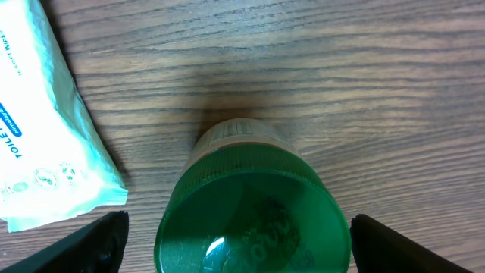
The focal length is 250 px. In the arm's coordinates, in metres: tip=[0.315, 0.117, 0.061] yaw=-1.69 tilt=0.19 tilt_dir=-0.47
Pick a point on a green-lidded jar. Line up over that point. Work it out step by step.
Green-lidded jar: at (253, 220)
Spot straight below the gripper: (239, 225)
Error right in the image: about 0.004 m
Error up in the image: about 0.013 m
Image right, in the arm's axes = (cos(yaw), sin(yaw)) = (cos(-1.69), sin(-1.69)) = (-0.119, -0.993)
Image up, in the arm's axes = (-sin(yaw), cos(yaw)) = (0.993, -0.119)
Move = error right * image right + error up * image up = 0.004 * (-0.119, -0.993) + 0.013 * (0.993, -0.119) = (0.012, -0.006) m
Target = tip + move = (0.315, 0.117) + (0.012, -0.006) = (0.327, 0.111) m
Length of the move = sqrt(0.012^2 + (-0.006)^2) = 0.013 m
Lined up to begin with (within 0.02 m)? 0.013 < 0.02, so yes
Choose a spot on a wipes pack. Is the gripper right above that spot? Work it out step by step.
Wipes pack: at (61, 178)
Spot straight below the gripper: (239, 225)
Error right in the image: about -0.099 m
Error up in the image: about -0.002 m
Image right, in the arm's axes = (cos(yaw), sin(yaw)) = (cos(-1.69), sin(-1.69)) = (-0.119, -0.993)
Image up, in the arm's axes = (-sin(yaw), cos(yaw)) = (0.993, -0.119)
Move = error right * image right + error up * image up = -0.099 * (-0.119, -0.993) + (-0.002) * (0.993, -0.119) = (0.010, 0.099) m
Target = tip + move = (0.315, 0.117) + (0.010, 0.099) = (0.325, 0.216) m
Length of the move = sqrt(0.010^2 + 0.099^2) = 0.100 m
Lined up (within 0.02 m)? 0.100 >= 0.02, so no
